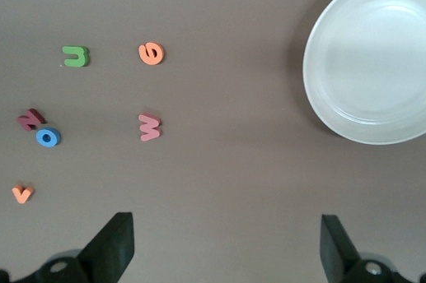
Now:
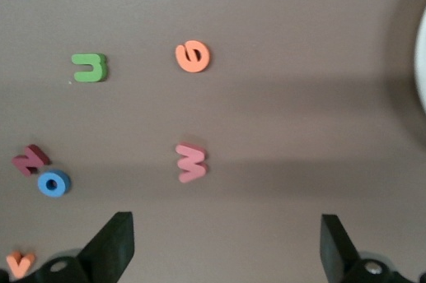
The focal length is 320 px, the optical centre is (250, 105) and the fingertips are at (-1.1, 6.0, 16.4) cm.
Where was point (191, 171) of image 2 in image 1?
[149, 133]
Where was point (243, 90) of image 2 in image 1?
[187, 78]
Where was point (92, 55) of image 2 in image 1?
[78, 48]
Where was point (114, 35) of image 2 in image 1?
[94, 34]
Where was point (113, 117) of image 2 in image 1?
[92, 92]
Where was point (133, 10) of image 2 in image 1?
[108, 17]
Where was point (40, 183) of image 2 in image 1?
[38, 136]
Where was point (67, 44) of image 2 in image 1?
[59, 38]
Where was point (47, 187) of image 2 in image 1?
[43, 140]
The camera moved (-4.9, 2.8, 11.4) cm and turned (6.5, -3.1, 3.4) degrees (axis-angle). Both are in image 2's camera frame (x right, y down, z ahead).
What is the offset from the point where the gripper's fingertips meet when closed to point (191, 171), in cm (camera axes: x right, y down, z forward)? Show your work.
Same point in image 1: (149, 133)
Lens distortion: small
Without the rotation = (149, 133) rotated by (-6.5, 3.1, -3.4) degrees = (169, 175)
Parallax in x = 169 - 191 = -22 px
Pixels from centre = 169 - 250 = -81 px
Depth = (focal length * move right - pixels from centre * move ahead) / parallax = (320 * (-4.9) - (-81) * 11.4) / (-22) = (-1568 - (-923.4)) / (-22) = -644.6 / (-22) = 29.3 cm
Right of the camera = (x - centre x) * depth / focal length = (191 - 250) * 29.3 / 320 = -5.4 cm
Down from the camera = (y - centre y) * depth / focal length = (171 - 105) * 29.3 / 320 = 6.0 cm
Offset = (right, down, depth) - fingertips = (-5.4, 6.0, 29.3) - (-1.1, 6.0, 16.4) = (-4.3, 0.0, 12.9) cm
Between the fingers? no
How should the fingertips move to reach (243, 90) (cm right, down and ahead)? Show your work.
Same point in image 1: (187, 78)
Lens distortion: small
Without the rotation = (187, 78) rotated by (-6.5, 3.1, -3.4) degrees = (205, 118)
Parallax in x = 205 - 243 = -38 px
Pixels from centre = 205 - 250 = -45 px
Depth = (focal length * move right - pixels from centre * move ahead) / parallax = (320 * (-4.9) - (-45) * 11.4) / (-38) = (-1568 - (-513)) / (-38) = -1055 / (-38) = 27.8 cm
Right of the camera = (x - centre x) * depth / focal length = (243 - 250) * 27.8 / 320 = -0.6 cm
Down from the camera = (y - centre y) * depth / focal length = (90 - 105) * 27.8 / 320 = -1.3 cm
Offset = (right, down, depth) - fingertips = (-0.6, -1.3, 27.8) - (-1.1, 6.0, 16.4) = (0.5, -7.3, 11.4) cm
Between the fingers? no
